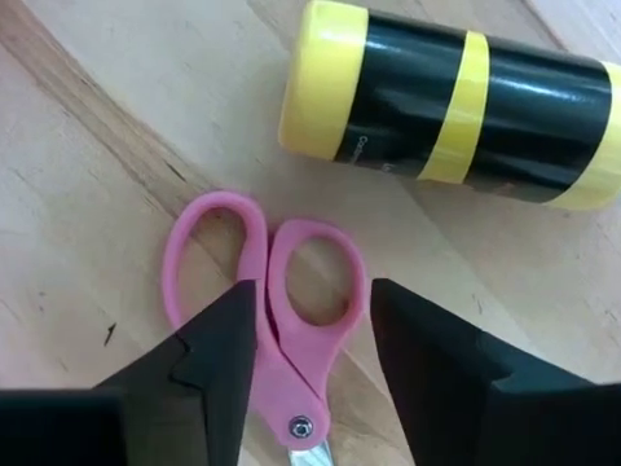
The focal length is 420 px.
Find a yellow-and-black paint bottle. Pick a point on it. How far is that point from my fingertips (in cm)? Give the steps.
Where the fingertips would meet: pixel (323, 302), depth ~ 10.9 cm
Yellow-and-black paint bottle: pixel (479, 110), depth ~ 8.4 cm
Forward = object depth - fingertip depth = 8.4 - 10.9 = -2.5 cm
Right of the fingertips ~ 2.9 cm
Down from the fingertips ~ -4.3 cm
Total distance = sqrt(forward**2 + right**2 + down**2) = sqrt((-2.5)**2 + 2.9**2 + (-4.3)**2) = 5.8 cm
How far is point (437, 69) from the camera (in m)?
0.083
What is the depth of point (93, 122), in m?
0.116
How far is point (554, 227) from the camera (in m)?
0.120
